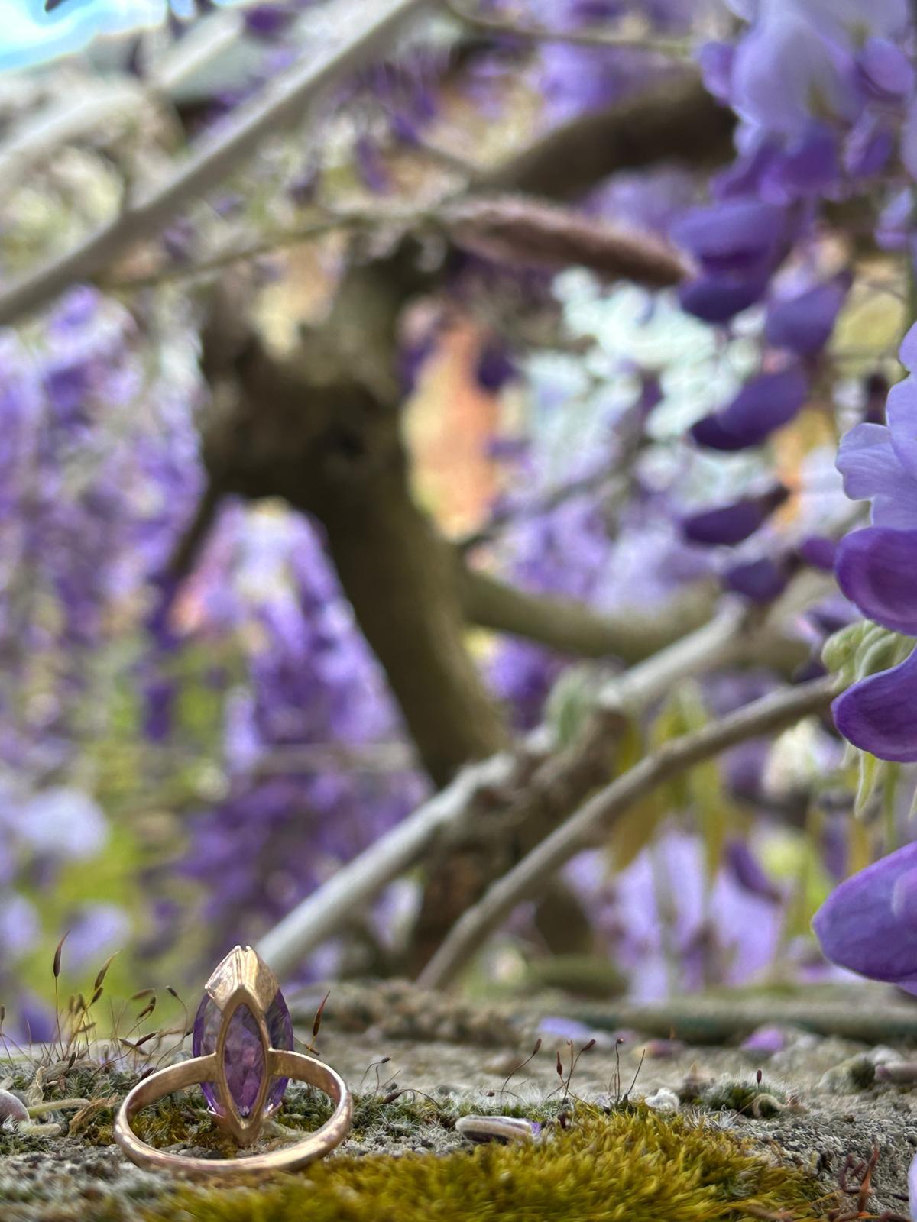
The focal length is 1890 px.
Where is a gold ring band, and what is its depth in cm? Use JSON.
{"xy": [257, 1161], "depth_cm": 15.2}
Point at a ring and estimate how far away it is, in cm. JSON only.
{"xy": [240, 1075], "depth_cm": 16.5}
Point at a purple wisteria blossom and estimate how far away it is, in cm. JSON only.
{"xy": [755, 412], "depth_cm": 27.6}
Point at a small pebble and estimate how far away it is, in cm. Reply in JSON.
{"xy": [494, 1128], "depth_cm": 16.4}
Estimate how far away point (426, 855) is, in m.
0.350
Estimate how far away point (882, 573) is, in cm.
15.3
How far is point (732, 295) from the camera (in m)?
0.268
